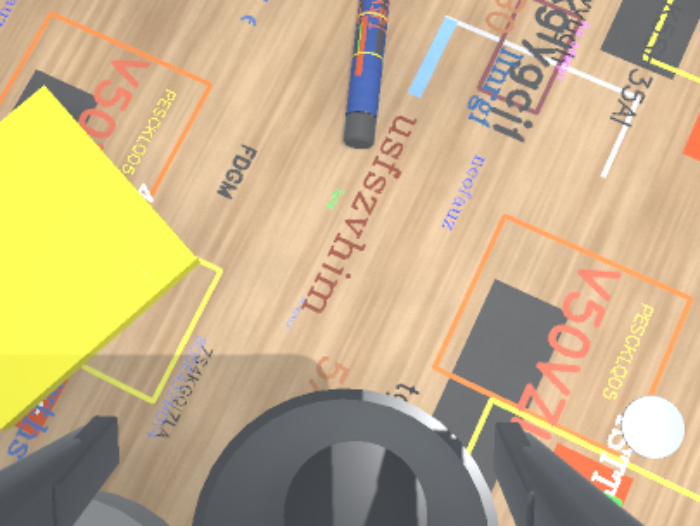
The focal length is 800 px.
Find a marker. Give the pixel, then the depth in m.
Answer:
(370, 28), 0.327 m

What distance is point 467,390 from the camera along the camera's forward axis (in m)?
0.308

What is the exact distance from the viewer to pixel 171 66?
1.119 ft

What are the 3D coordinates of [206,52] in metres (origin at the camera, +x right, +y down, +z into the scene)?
(-0.061, -0.089, 0.342)

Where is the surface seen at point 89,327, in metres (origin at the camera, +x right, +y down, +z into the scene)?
(-0.102, 0.025, 0.312)

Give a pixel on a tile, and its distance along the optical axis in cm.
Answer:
(25, 256), 31.9 cm

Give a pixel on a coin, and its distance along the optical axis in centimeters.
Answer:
(652, 426), 30.1 centimeters

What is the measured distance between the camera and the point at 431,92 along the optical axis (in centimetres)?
33.4

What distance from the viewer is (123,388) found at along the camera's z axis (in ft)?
1.030

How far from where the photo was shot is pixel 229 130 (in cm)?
33.4

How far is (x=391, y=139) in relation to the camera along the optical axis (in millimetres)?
330

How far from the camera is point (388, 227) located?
323mm

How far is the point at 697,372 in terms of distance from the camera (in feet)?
1.004
